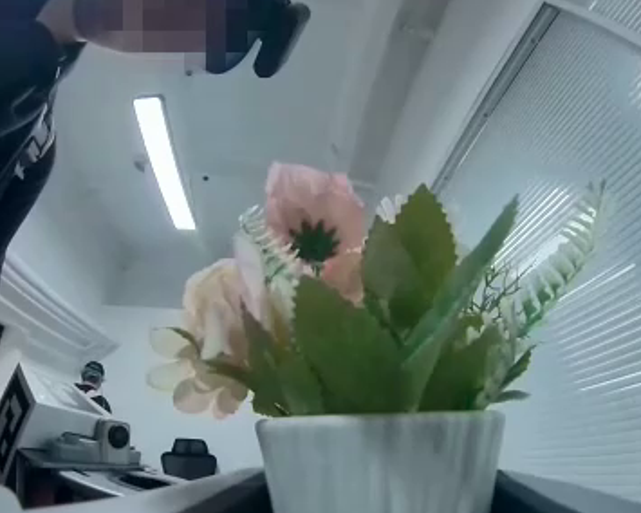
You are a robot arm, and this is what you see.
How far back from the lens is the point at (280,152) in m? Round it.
approx. 2.7 m
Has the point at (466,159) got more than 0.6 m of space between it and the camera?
yep
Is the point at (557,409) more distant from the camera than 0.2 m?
yep
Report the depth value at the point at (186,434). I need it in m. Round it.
approx. 2.4 m
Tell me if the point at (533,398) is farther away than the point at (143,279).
nope
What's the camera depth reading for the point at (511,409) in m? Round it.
approx. 0.6 m
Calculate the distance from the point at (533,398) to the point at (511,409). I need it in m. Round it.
approx. 0.1 m
